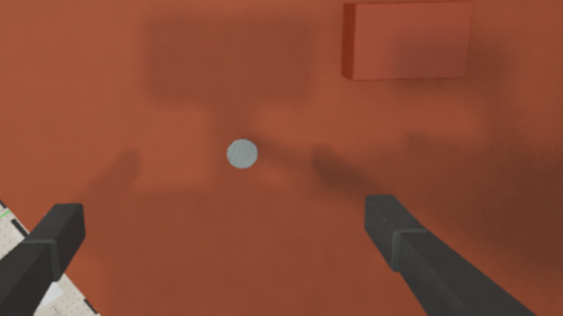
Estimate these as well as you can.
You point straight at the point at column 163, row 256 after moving 4.3 centimetres to the left and 11.2 centimetres down.
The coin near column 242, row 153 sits 16.6 centimetres from the gripper's fingertips.
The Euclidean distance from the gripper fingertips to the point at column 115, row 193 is 18.9 centimetres.
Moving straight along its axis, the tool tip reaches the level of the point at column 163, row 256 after 16.5 centimetres.
